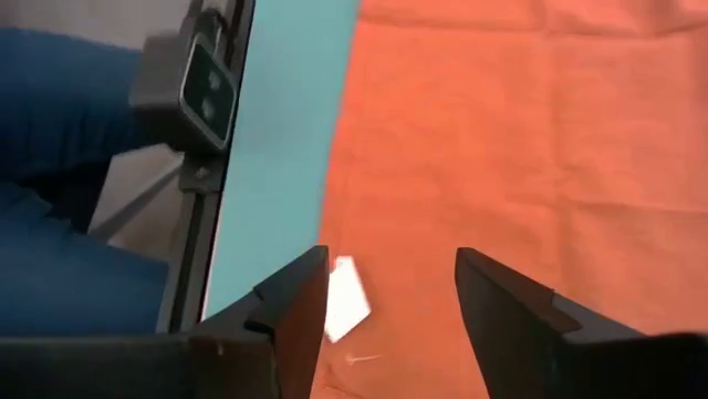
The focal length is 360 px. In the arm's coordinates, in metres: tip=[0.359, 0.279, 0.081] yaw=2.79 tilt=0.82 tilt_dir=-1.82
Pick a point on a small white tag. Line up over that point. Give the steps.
Small white tag: at (347, 304)
Going straight down, the gripper lands at: (398, 304)
Offset right in the picture ≈ -0.024 m
Offset up in the picture ≈ 0.000 m
Picture right, in the arm's axes = (cos(yaw), sin(yaw)) = (cos(2.79), sin(2.79)) = (-0.939, 0.344)
Picture up, in the arm's axes = (-sin(yaw), cos(yaw)) = (-0.344, -0.939)
Move = offset right * picture right + offset up * picture up = -0.024 * (-0.939, 0.344) + 0.000 * (-0.344, -0.939) = (0.023, -0.008) m
Target = tip + move = (0.359, 0.279) + (0.023, -0.008) = (0.382, 0.271) m
Distance to move = sqrt(0.023^2 + (-0.008)^2) = 0.024 m
Lined up to begin with (within 0.02 m)? 0.024 >= 0.02, so no
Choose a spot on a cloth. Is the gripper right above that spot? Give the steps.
Cloth: at (520, 151)
Going straight down, the gripper lands at: (398, 304)
Offset right in the picture ≈ 0.069 m
Offset up in the picture ≈ 0.079 m
Picture right, in the arm's axes = (cos(yaw), sin(yaw)) = (cos(2.79), sin(2.79)) = (-0.939, 0.344)
Picture up, in the arm's axes = (-sin(yaw), cos(yaw)) = (-0.344, -0.939)
Move = offset right * picture right + offset up * picture up = 0.069 * (-0.939, 0.344) + 0.079 * (-0.344, -0.939) = (-0.092, -0.050) m
Target = tip + move = (0.359, 0.279) + (-0.092, -0.050) = (0.267, 0.229) m
Distance to move = sqrt((-0.092)^2 + (-0.050)^2) = 0.105 m
Lined up (within 0.02 m)? 0.105 >= 0.02, so no
